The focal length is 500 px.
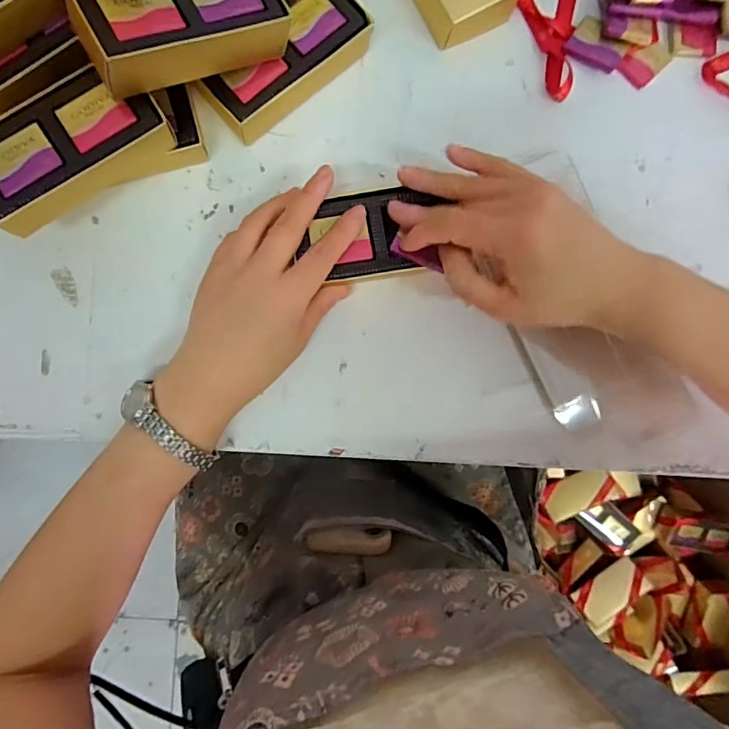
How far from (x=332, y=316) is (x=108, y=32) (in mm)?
207

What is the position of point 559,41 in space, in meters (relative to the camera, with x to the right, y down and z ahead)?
(0.139, -0.236, 0.363)

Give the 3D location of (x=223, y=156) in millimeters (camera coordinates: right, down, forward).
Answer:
(-101, -149, 336)

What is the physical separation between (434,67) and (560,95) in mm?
91

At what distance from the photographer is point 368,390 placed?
0.351 meters

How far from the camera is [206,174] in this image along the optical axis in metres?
0.333

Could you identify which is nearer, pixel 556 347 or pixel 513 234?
pixel 513 234

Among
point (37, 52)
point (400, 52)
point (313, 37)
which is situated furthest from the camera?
point (400, 52)

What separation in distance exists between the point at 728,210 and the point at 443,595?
0.337 meters

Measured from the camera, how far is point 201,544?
1.746 feet

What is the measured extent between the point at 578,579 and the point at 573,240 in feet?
2.694

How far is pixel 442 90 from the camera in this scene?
35.7cm

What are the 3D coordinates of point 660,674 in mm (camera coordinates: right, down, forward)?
(483, 508, 938)

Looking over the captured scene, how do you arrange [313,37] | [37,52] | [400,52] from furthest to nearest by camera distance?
[400,52]
[313,37]
[37,52]

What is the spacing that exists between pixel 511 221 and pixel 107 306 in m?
0.262

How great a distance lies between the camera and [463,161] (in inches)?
11.91

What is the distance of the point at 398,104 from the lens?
35.3 cm

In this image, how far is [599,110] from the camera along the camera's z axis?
14.42 inches

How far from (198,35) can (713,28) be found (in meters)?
0.363

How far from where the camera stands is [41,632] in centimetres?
27.4

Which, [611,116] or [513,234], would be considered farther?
[611,116]

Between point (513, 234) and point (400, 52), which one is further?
point (400, 52)

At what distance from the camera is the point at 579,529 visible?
3.248 ft
